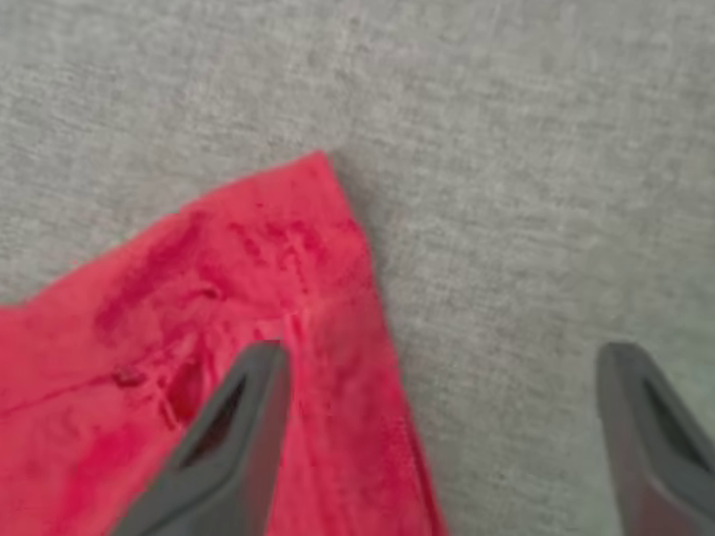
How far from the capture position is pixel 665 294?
0.379ft

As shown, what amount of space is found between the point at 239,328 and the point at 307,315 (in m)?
0.013

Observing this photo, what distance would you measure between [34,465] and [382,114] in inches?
3.42

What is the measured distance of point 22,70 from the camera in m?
0.147

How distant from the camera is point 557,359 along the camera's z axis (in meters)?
0.119

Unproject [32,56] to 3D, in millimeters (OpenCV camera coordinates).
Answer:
(-58, -38, 147)

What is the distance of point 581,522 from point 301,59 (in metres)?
0.089

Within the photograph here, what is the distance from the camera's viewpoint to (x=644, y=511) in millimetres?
79

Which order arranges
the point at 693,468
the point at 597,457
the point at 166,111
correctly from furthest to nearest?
the point at 166,111
the point at 597,457
the point at 693,468

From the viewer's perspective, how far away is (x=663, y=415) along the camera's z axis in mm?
87

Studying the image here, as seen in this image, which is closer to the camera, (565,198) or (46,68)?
(565,198)

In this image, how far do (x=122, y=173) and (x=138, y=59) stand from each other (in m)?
0.020

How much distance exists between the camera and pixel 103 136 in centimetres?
14.2

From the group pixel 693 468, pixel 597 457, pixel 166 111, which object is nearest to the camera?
pixel 693 468

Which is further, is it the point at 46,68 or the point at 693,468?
the point at 46,68

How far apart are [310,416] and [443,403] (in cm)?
2.2

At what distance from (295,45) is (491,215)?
1.75 inches

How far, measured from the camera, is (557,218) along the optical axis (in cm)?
12.1

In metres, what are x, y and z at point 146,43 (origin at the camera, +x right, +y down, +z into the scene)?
(-0.037, -0.039, 0.141)

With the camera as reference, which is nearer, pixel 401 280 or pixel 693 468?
pixel 693 468

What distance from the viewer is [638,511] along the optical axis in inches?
3.18

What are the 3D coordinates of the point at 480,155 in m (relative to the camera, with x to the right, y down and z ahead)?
(0.020, -0.018, 0.125)

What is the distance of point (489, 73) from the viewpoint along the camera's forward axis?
0.412 feet
